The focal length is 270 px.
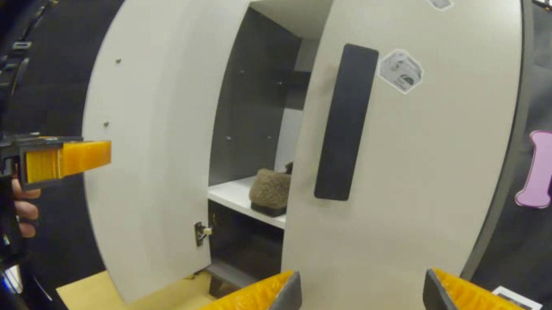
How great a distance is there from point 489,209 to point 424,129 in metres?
0.147

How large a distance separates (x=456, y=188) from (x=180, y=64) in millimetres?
454

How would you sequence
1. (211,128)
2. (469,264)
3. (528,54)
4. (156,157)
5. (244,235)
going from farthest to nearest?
1. (244,235)
2. (211,128)
3. (156,157)
4. (469,264)
5. (528,54)

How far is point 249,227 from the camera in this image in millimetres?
683

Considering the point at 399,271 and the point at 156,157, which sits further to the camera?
the point at 156,157

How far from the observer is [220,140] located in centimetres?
54.5

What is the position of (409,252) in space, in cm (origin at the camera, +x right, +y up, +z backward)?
(16.3, -14.3, -27.6)

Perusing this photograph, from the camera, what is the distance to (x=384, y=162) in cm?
27.3

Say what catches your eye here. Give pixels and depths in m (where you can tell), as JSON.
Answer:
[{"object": "dark handle", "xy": [345, 120]}, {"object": "white shelf", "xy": [227, 194], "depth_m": 0.517}]

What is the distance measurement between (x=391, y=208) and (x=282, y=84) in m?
0.506

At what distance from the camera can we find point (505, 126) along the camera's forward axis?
0.215 metres

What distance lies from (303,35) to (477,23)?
489 millimetres

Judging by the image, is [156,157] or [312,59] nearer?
[156,157]

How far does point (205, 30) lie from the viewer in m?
0.398

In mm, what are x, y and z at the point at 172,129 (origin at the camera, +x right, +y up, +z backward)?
(-180, 51, -419)

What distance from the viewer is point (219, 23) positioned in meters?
0.417

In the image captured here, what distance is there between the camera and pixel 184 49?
381mm

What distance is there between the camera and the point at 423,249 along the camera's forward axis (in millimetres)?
271
